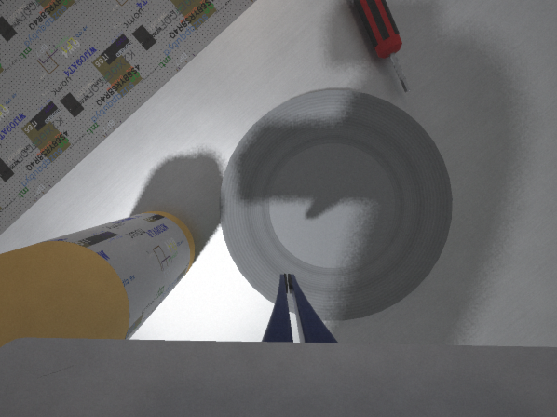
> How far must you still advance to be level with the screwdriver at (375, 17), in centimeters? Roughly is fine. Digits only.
7
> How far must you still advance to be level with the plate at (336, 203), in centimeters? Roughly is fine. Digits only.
8
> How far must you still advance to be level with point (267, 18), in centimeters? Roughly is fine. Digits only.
9
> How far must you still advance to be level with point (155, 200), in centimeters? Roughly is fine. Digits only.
8
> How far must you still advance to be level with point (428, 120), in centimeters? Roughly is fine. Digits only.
8
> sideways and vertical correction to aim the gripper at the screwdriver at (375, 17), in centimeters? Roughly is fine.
7 right, then 18 up
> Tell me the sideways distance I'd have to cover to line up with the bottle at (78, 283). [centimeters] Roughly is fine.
8 left
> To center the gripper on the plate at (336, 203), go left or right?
right
